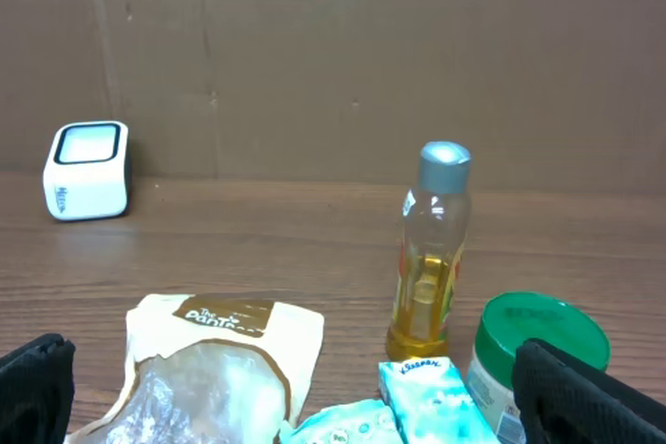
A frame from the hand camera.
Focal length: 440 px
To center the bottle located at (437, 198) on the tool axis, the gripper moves 3.3 inches right and 1.7 inches down.
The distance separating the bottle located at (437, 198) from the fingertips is 8.0 inches.
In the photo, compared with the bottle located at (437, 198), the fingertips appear lower.
